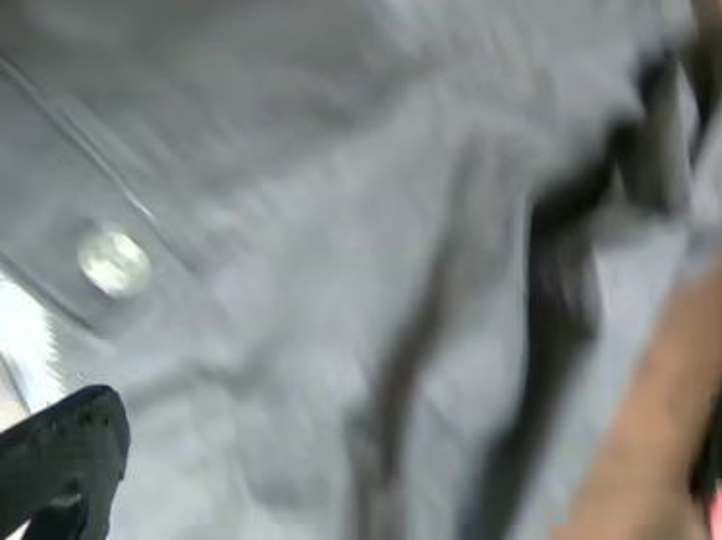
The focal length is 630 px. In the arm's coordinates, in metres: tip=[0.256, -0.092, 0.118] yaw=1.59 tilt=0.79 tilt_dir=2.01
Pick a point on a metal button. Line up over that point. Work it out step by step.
Metal button: pixel (112, 259)
Going straight down, the gripper lands at: (127, 248)
Offset right in the picture ≈ -0.004 m
Offset up in the picture ≈ -0.003 m
Picture right, in the arm's axes = (cos(yaw), sin(yaw)) = (cos(1.59), sin(1.59)) = (-0.019, 1.000)
Picture up, in the arm's axes = (-sin(yaw), cos(yaw)) = (-1.000, -0.019)
Move = offset right × picture right + offset up × picture up = -0.004 × (-0.019, 1.000) + (-0.003) × (-1.000, -0.019) = (0.003, -0.004) m
New position = tip + move = (0.256, -0.092) + (0.003, -0.004) = (0.259, -0.096) m
Length of the move = √(0.003² + (-0.004)²) = 0.005 m
Already lined up (within 0.02 m)? 0.005 < 0.02, so yes
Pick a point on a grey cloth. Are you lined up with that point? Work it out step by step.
Grey cloth: pixel (381, 135)
Going straight down, the gripper lands at: (127, 248)
Offset right in the picture ≈ 0.099 m
Offset up in the picture ≈ 0.030 m
Picture right, in the arm's axes = (cos(yaw), sin(yaw)) = (cos(1.59), sin(1.59)) = (-0.019, 1.000)
Picture up, in the arm's axes = (-sin(yaw), cos(yaw)) = (-1.000, -0.019)
Move = offset right × picture right + offset up × picture up = 0.099 × (-0.019, 1.000) + 0.030 × (-1.000, -0.019) = (-0.032, 0.098) m
New position = tip + move = (0.256, -0.092) + (-0.032, 0.098) = (0.224, 0.006) m
Length of the move = √((-0.032)² + 0.098²) = 0.103 m
Lined up (within 0.02 m)? 0.103 ≥ 0.02, so no
